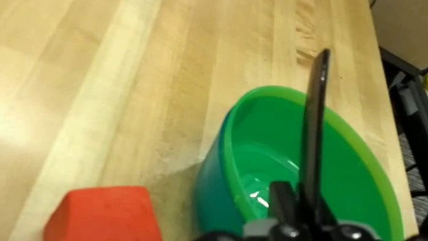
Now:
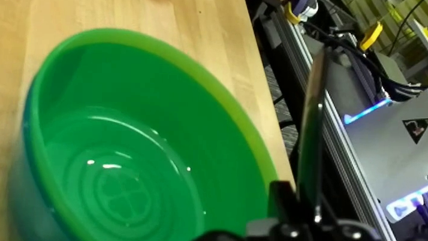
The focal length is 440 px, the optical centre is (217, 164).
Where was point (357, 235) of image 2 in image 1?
on the gripper
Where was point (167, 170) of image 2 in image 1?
hidden
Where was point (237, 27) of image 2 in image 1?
[374, 93]
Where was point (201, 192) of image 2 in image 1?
hidden
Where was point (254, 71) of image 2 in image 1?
[387, 132]
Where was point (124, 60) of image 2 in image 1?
[284, 110]
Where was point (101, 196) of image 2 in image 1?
[253, 210]
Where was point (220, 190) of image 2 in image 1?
hidden
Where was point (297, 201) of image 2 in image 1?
on the gripper
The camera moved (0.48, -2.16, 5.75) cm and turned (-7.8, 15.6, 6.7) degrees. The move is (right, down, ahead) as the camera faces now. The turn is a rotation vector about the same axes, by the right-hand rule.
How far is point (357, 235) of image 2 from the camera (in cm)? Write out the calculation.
Same point in image 1: it moves with the camera, so can't triangulate
Estimated depth ≈ 12.6 cm
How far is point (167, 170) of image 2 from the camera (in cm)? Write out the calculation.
Same point in image 1: hidden, so can't triangulate
Estimated depth ≈ 23.4 cm
